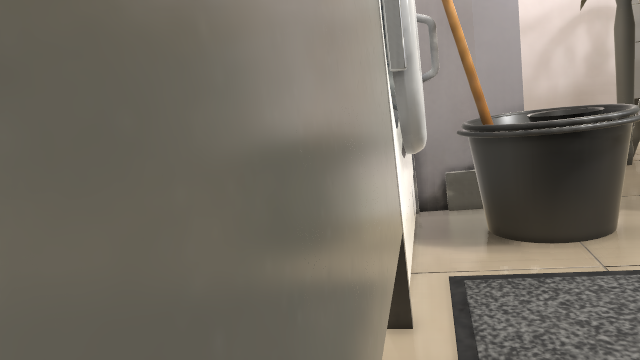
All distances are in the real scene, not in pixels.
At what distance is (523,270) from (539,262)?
0.048 m

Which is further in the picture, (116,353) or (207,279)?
(207,279)

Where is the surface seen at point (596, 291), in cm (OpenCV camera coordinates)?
(43.1, 17.4, 69.8)

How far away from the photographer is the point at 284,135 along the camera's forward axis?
0.164 meters

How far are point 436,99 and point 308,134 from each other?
1.086 metres

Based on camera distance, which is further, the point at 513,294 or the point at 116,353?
the point at 513,294

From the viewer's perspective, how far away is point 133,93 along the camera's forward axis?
0.082 m

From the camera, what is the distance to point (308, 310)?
0.174 meters

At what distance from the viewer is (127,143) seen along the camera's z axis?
7.9 centimetres

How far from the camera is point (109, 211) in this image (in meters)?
0.073

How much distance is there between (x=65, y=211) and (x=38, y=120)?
13mm

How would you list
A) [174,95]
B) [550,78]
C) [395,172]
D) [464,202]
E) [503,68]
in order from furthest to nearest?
[550,78], [464,202], [503,68], [395,172], [174,95]

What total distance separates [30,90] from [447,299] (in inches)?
30.08

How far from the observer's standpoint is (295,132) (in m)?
0.178

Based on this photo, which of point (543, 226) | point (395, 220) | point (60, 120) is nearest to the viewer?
point (60, 120)

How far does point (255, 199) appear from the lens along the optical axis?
133 millimetres

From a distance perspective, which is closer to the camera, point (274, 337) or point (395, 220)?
point (274, 337)

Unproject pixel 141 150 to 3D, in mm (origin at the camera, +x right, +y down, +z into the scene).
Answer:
(-33, -5, 83)

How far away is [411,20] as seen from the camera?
69.4 cm

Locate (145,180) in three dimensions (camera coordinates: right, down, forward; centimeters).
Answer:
(-3.2, 0.0, 8.3)

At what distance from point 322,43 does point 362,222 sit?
0.130 metres

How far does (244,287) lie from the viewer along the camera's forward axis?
120mm

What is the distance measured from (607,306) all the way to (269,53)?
0.697 m
